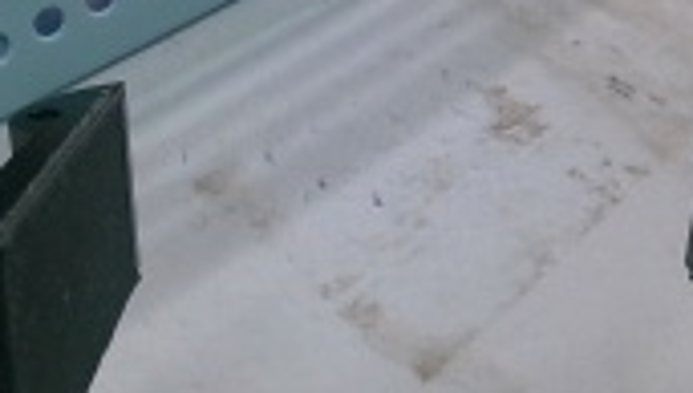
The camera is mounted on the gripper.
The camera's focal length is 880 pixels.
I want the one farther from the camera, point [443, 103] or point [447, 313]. Point [443, 103]
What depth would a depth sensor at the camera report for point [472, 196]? ~20.3 centimeters
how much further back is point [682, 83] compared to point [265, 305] ~4.5 centimeters
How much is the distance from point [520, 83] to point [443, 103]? ~2.2 centimeters
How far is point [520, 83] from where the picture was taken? ~23.1 centimeters
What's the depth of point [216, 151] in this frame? ~21.7 centimeters
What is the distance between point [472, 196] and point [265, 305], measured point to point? ~5.4 centimeters
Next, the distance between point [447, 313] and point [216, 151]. ~7.3 centimeters
